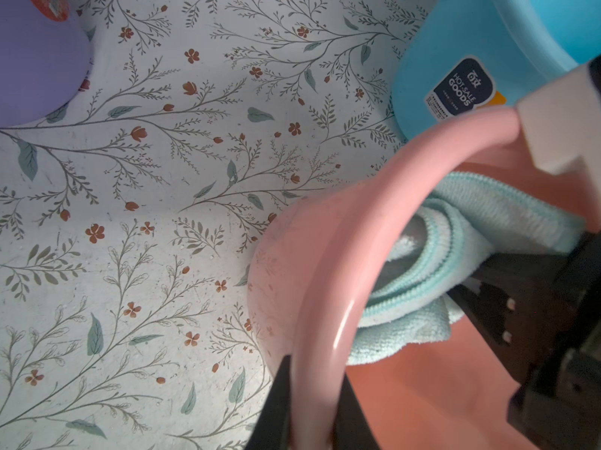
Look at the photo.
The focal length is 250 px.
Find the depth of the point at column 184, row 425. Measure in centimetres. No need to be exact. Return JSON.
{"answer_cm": 24}
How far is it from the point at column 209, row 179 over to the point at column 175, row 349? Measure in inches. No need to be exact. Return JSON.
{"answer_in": 7}
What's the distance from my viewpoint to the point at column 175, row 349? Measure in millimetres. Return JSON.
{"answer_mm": 253}
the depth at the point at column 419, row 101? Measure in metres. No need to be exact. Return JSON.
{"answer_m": 0.28}
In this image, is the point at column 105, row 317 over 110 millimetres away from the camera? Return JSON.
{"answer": true}
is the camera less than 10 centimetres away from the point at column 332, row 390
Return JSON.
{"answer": true}
